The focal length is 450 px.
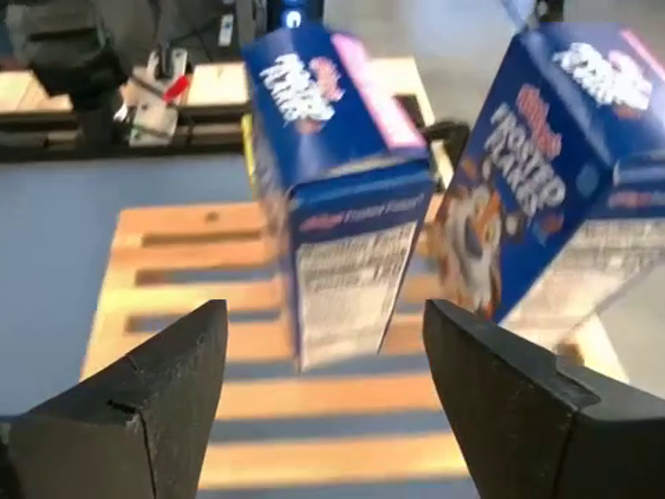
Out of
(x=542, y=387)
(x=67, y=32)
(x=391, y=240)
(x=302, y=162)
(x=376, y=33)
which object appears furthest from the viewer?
(x=376, y=33)

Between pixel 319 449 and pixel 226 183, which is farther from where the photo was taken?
pixel 226 183

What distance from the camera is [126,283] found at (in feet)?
0.763

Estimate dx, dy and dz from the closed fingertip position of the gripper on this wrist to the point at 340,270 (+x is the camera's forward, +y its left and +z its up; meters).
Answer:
(0.032, -0.001, 0.012)

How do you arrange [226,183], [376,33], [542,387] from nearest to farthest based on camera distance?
[542,387], [226,183], [376,33]

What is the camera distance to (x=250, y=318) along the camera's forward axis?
0.224m

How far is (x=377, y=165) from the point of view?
11.7cm

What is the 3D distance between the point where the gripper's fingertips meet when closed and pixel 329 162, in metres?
0.041

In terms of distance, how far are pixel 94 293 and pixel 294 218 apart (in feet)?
1.220

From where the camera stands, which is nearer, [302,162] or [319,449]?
[302,162]

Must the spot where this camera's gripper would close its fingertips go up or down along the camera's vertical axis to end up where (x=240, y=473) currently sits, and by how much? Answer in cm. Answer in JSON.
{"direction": "down", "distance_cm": 7.5}

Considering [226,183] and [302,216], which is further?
[226,183]

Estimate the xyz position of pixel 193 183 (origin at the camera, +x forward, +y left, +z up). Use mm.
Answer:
(503, 160, 75)

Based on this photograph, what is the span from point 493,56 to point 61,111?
2.180 metres

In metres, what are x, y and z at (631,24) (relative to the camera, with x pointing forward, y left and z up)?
(2.394, -1.505, 1.140)

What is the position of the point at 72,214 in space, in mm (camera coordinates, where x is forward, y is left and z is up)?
(465, 283, 39)

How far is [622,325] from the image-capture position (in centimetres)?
129.5

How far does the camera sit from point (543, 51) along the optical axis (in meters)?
0.153

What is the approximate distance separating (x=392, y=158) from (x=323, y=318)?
7.0 cm

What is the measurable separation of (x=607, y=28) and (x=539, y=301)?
0.096m

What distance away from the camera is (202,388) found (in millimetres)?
82

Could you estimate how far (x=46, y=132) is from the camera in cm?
51.3

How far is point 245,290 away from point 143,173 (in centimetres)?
34.1

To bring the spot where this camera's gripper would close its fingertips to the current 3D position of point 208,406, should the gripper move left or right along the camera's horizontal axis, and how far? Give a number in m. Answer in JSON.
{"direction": "left", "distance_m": 0.025}

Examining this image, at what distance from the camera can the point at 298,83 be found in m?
0.132

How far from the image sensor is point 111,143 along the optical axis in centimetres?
50.4

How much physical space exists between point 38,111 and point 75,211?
0.172 metres
